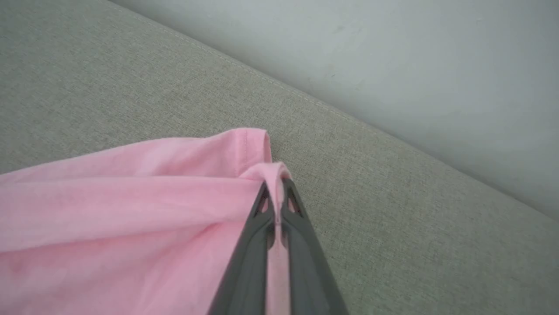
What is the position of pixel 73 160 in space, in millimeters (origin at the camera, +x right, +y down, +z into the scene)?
(-138, 3, 142)

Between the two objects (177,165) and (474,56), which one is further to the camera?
(474,56)

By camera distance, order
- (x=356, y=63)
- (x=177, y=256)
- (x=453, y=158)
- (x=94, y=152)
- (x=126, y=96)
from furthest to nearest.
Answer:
(x=453, y=158)
(x=356, y=63)
(x=126, y=96)
(x=94, y=152)
(x=177, y=256)

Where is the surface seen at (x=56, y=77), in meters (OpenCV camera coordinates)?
(-0.186, -0.067, 0.173)

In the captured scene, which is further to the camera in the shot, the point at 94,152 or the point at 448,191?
the point at 448,191

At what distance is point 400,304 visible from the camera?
14.4cm

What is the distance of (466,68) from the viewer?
18.1cm

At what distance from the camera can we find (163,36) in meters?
0.207

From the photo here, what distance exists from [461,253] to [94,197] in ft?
0.858

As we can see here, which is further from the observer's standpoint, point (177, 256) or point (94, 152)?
point (94, 152)

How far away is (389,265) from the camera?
0.152 metres

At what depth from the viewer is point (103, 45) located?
0.633ft

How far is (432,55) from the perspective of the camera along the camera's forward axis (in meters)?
0.186

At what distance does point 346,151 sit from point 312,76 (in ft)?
0.470

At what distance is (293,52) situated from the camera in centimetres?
26.1

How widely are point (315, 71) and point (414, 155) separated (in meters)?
0.154

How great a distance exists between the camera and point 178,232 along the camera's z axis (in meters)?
0.129

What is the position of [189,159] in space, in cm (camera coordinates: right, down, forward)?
(-6.0, 0.2, 14.8)

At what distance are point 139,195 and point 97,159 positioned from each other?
4.9 cm

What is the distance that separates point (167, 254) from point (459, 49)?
10.37 inches

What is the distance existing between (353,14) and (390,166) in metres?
0.137

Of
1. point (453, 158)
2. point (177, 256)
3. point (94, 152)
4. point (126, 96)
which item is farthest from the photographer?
point (453, 158)

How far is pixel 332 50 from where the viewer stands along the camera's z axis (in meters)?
0.232
